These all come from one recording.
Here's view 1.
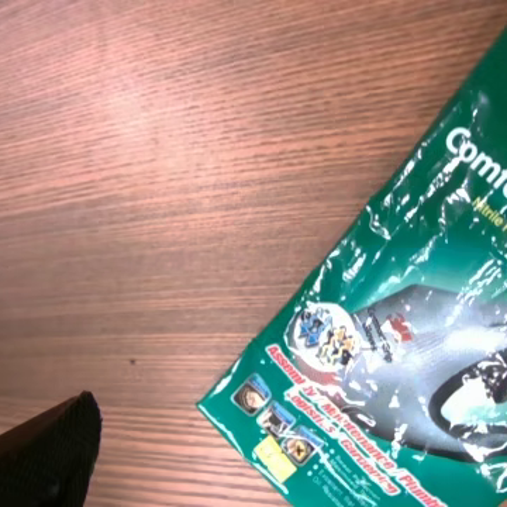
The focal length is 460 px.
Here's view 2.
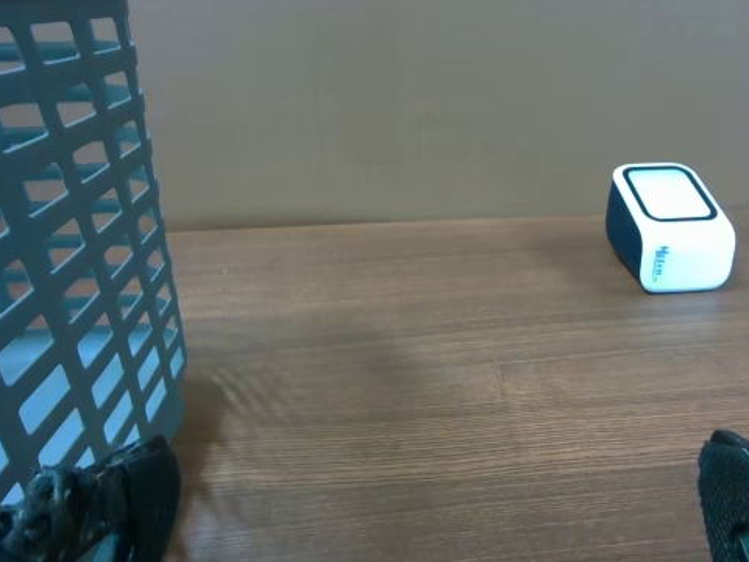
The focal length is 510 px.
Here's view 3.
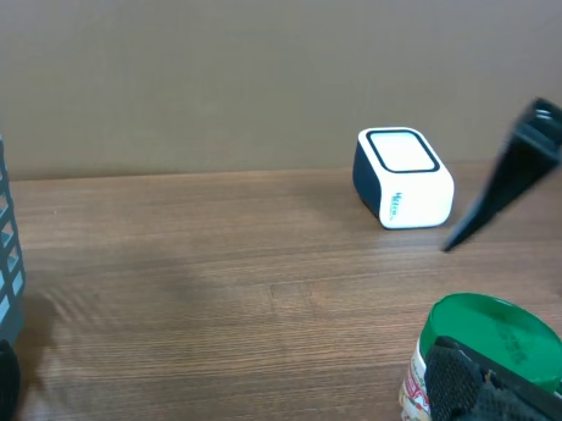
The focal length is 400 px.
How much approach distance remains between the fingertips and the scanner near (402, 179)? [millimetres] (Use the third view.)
356 mm

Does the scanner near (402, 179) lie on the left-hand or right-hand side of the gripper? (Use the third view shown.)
right

